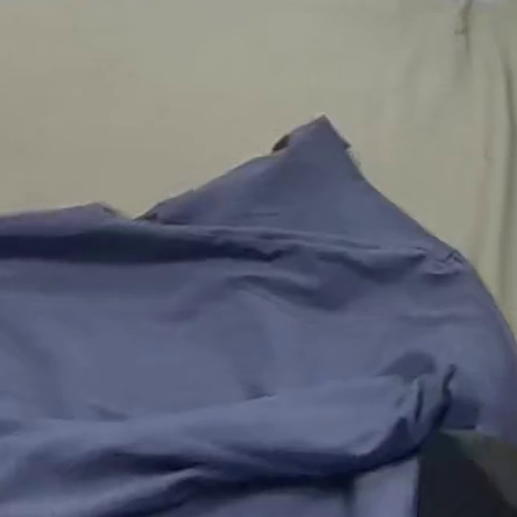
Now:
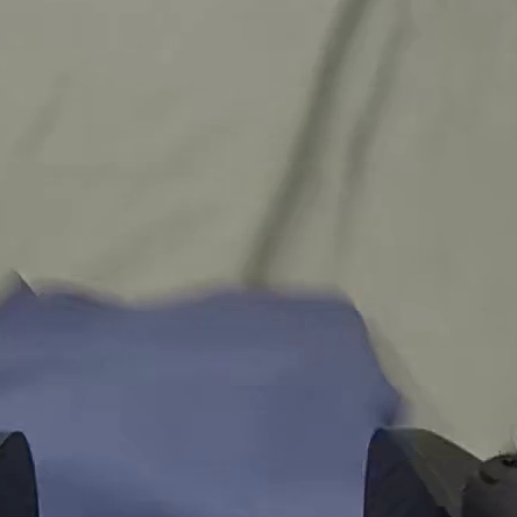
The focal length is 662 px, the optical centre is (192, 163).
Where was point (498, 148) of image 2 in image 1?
out of view
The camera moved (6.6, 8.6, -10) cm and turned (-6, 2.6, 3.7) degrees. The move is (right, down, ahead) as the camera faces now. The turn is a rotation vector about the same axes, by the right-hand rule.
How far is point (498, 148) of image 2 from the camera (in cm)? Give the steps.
In image 1: out of view, so can't triangulate
Depth ≈ 36.9 cm
